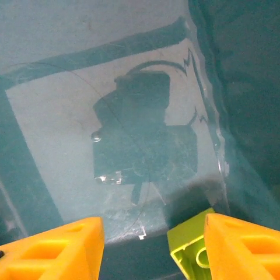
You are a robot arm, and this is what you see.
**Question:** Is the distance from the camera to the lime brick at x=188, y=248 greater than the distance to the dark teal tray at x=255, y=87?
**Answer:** Yep.

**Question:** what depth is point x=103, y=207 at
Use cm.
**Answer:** 13.9 cm.

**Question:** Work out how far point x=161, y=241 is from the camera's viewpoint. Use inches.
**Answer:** 5.6 in.

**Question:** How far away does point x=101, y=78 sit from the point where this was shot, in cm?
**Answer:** 12.3 cm.

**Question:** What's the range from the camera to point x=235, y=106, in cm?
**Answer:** 10.9 cm.

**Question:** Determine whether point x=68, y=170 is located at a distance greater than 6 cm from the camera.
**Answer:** Yep.

